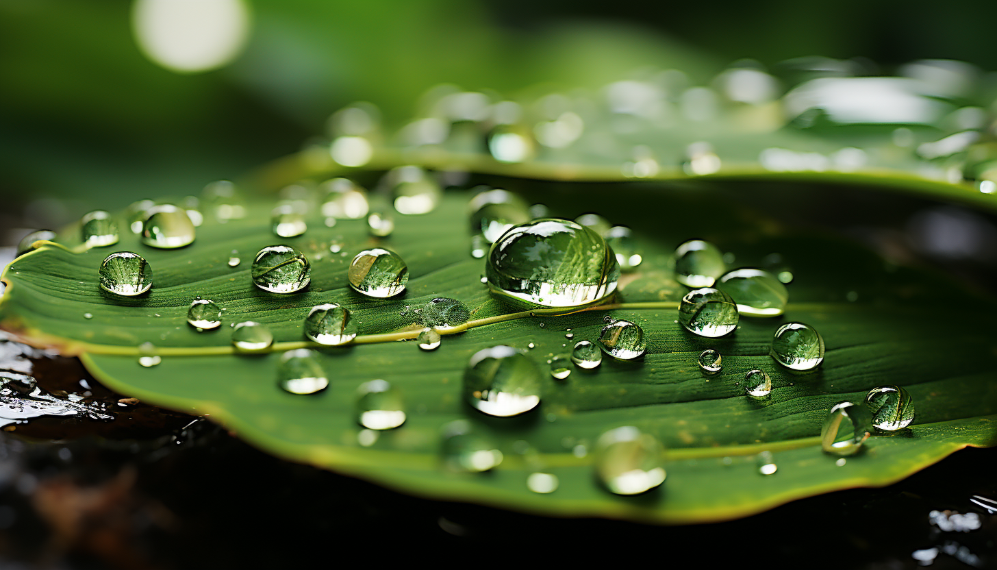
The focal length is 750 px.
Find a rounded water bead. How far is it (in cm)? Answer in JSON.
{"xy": [551, 266], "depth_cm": 6.0}
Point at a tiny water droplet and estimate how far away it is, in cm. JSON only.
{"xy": [502, 381], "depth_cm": 5.1}
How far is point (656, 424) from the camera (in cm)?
5.2
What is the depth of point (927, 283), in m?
0.07
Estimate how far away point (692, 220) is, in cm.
8.1
